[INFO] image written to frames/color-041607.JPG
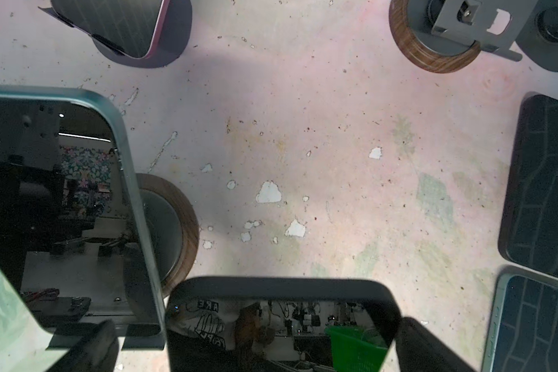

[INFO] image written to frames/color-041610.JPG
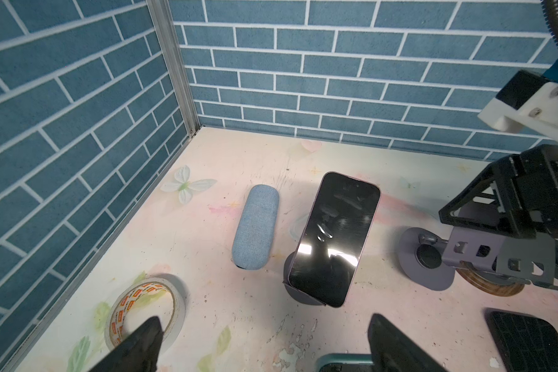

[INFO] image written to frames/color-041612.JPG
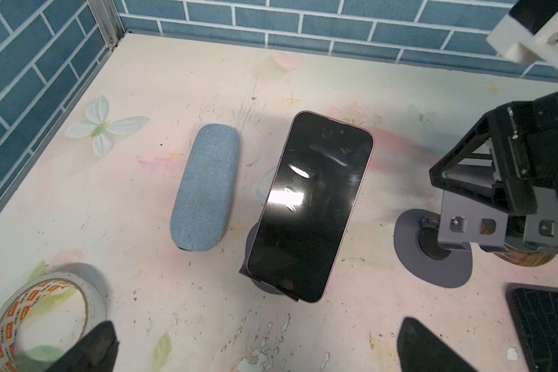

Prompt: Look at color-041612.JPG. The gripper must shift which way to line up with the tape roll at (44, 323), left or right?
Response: The side of the gripper that the tape roll at (44, 323) is on is the left.

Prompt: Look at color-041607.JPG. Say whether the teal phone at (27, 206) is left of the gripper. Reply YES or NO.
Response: YES

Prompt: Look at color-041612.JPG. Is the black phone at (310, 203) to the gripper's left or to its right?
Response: Relative to the end effector, the black phone at (310, 203) falls on the right.

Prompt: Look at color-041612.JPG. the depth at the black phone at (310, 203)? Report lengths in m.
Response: The estimated depth of the black phone at (310, 203) from the camera is 0.245 m.

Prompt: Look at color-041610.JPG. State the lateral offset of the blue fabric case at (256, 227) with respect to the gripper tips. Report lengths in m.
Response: Seen from the wrist camera, the blue fabric case at (256, 227) is offset from the fingertips by 0.007 m left.

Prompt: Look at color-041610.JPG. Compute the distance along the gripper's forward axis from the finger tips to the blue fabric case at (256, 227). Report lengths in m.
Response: Moving straight along its axis, the tool tip reaches the level of the blue fabric case at (256, 227) after 0.228 m.

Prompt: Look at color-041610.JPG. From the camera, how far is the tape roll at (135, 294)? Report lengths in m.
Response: The range from the camera to the tape roll at (135, 294) is 0.300 m.

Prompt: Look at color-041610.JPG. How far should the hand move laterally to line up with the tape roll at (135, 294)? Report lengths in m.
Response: To be in line with the tape roll at (135, 294), the fingertips should slide 0.181 m left.

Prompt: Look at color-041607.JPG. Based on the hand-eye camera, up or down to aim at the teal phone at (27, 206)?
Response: In the camera picture, the jaws need to travel toward the teal phone at (27, 206) by going up.

